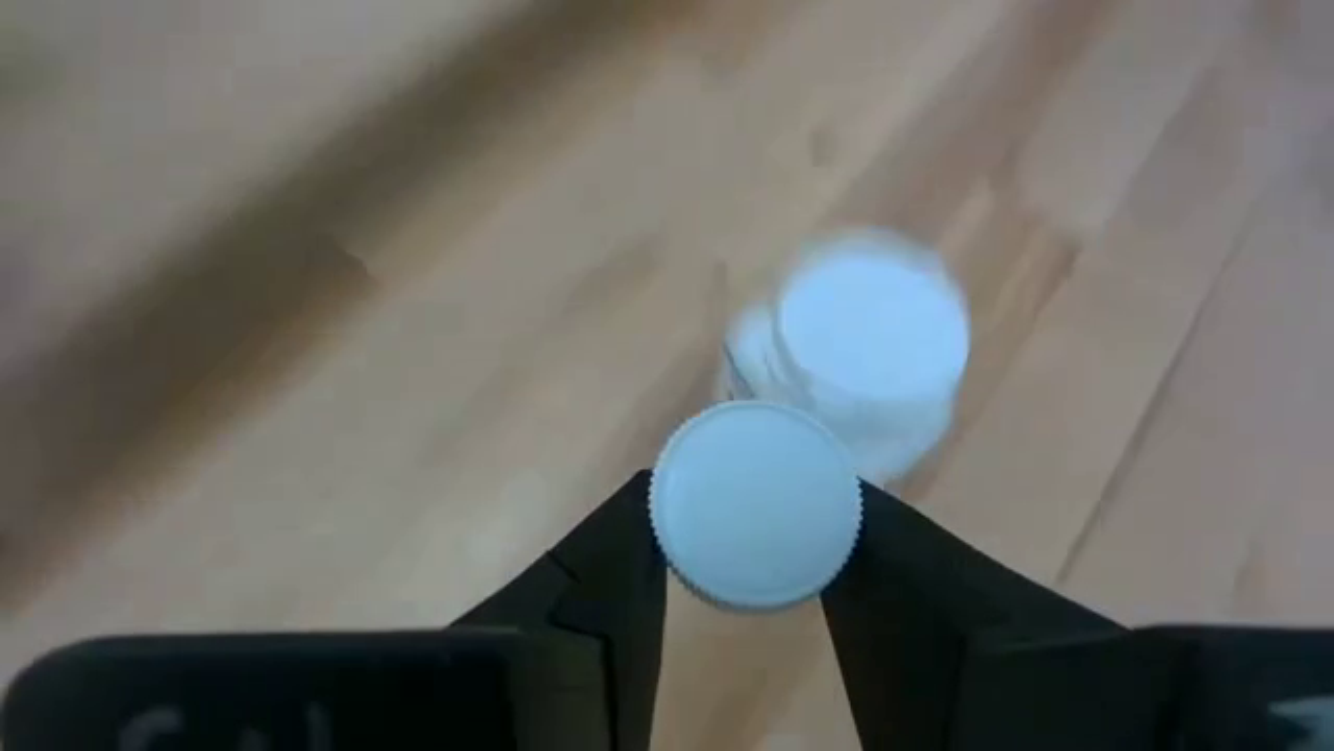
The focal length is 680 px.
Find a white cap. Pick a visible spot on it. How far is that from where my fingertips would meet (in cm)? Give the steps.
Where the fingertips would meet: pixel (736, 500), depth ~ 11.0 cm
White cap: pixel (755, 503), depth ~ 8.3 cm
Ahead = object depth - fingertip depth = 8.3 - 11.0 = -2.7 cm
Right of the fingertips ~ 0.0 cm
Down from the fingertips ~ -0.4 cm
Distance = sqrt(ahead**2 + right**2 + down**2) = sqrt((-2.7)**2 + 0.0**2 + (-0.4)**2) = 2.7 cm
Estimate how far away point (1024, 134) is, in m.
0.27
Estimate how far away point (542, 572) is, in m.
0.07
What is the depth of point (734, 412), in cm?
8.7
